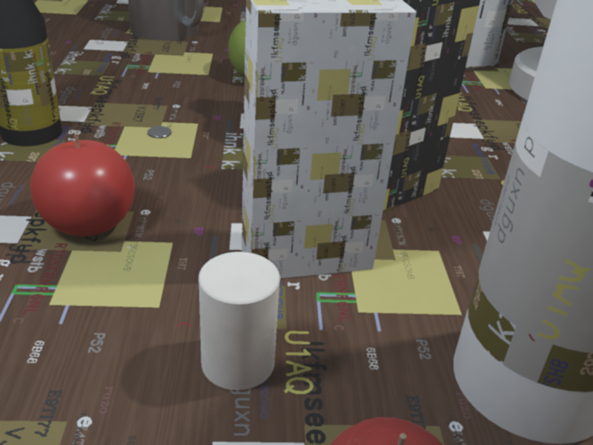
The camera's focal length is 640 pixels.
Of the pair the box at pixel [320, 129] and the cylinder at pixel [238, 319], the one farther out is the box.
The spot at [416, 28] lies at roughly forty-two centimetres from the camera.
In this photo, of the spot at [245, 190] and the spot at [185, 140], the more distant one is the spot at [185, 140].
